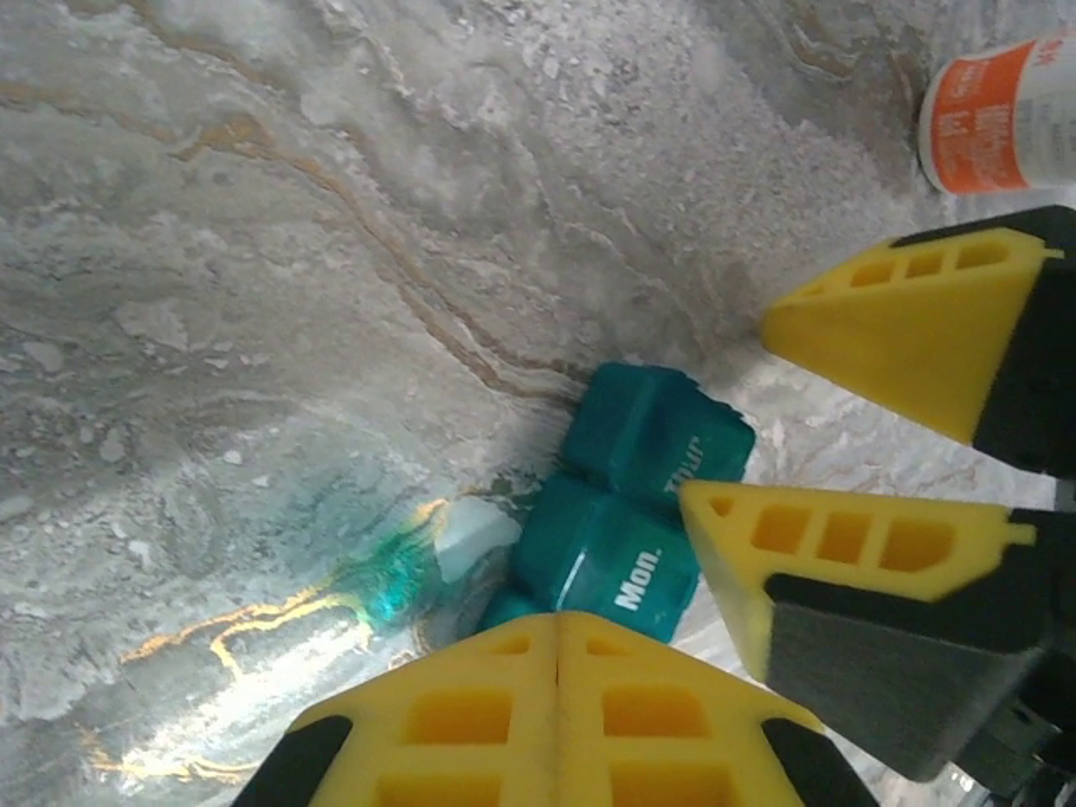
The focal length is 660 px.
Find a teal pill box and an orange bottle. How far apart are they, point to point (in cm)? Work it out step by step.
Teal pill box: pixel (626, 505), depth ≈ 14.1 cm
Orange bottle: pixel (1004, 113), depth ≈ 19.5 cm
Difference in the image plane ≈ 16.1 cm
Depth difference = 19.5 - 14.1 = 5.4 cm
Distance = sqrt(difference in the image plane^2 + depth difference^2) = sqrt(16.1^2 + 5.4^2) = 17.0 cm
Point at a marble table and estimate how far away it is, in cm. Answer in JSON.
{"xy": [253, 253], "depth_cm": 11.4}
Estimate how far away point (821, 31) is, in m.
0.183
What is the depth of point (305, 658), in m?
0.131
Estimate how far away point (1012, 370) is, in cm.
15.4
